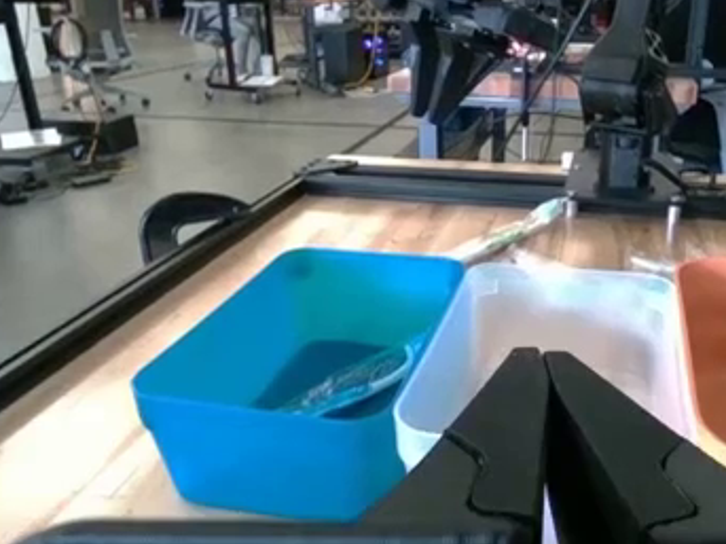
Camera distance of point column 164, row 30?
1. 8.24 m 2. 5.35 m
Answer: 2.
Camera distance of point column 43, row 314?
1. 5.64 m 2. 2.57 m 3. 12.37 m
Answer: 2.
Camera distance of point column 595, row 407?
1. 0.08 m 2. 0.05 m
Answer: 1.
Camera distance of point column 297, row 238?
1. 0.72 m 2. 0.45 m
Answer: 1.
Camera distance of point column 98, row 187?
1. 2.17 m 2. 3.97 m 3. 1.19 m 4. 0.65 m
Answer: 2.
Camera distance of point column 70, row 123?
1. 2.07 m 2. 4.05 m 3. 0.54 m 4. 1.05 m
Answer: 2.
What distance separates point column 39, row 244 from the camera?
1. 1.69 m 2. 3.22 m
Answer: 2.
